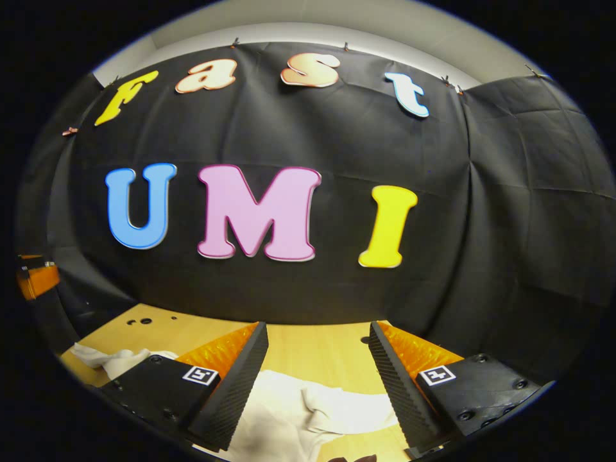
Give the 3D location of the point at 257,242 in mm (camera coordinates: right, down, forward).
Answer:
(-150, 39, 597)

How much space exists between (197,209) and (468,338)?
1102 mm

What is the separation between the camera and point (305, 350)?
55.1cm

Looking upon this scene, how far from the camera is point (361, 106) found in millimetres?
570

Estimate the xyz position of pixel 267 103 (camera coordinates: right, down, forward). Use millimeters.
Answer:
(-137, -475, 543)

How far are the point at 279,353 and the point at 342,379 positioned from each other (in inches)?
8.54

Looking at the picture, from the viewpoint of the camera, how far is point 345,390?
1.149 ft

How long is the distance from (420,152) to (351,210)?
0.376m

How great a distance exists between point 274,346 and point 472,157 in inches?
43.34

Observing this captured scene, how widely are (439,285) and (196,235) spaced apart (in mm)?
920

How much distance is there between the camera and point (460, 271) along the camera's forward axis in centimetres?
61.6

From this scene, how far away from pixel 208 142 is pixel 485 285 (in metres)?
1.105

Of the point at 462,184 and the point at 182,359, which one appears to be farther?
the point at 462,184

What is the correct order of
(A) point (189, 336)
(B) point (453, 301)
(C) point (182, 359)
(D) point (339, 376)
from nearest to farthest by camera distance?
(C) point (182, 359) < (D) point (339, 376) < (A) point (189, 336) < (B) point (453, 301)

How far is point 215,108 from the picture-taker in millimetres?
528

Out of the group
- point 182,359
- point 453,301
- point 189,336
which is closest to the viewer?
point 182,359

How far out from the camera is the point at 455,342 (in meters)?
0.538

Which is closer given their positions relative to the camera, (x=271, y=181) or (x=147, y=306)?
(x=271, y=181)

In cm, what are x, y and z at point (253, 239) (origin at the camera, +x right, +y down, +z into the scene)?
(-16.1, 2.9, 59.2)

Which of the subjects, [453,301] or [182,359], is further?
[453,301]

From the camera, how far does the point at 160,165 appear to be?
516 millimetres

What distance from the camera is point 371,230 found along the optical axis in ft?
2.131

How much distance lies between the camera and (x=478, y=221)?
0.580 metres
